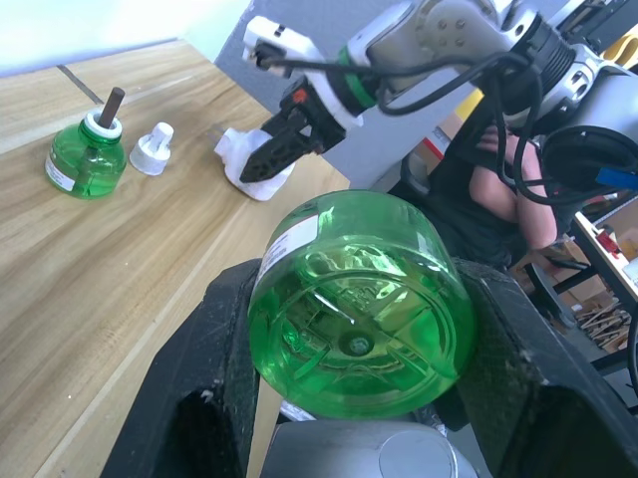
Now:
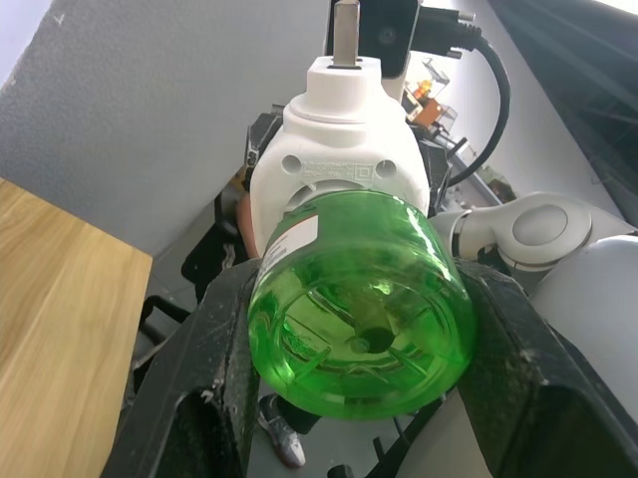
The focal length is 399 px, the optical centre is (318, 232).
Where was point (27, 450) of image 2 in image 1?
hidden
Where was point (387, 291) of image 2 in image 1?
moved
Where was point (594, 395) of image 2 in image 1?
on the gripper
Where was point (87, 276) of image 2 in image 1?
[291, 178]
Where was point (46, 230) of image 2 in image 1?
hidden
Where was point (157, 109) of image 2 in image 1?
hidden
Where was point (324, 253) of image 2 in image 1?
moved
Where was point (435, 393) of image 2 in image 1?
on the gripper
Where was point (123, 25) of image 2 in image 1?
out of view
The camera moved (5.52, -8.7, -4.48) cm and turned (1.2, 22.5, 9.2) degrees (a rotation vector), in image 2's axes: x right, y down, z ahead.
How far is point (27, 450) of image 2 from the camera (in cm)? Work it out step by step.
Same point in image 1: hidden, so can't triangulate
Depth ≈ 28.5 cm
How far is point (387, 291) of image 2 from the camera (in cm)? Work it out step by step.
Same point in image 1: it moved, so can't triangulate
Depth ≈ 7.3 cm
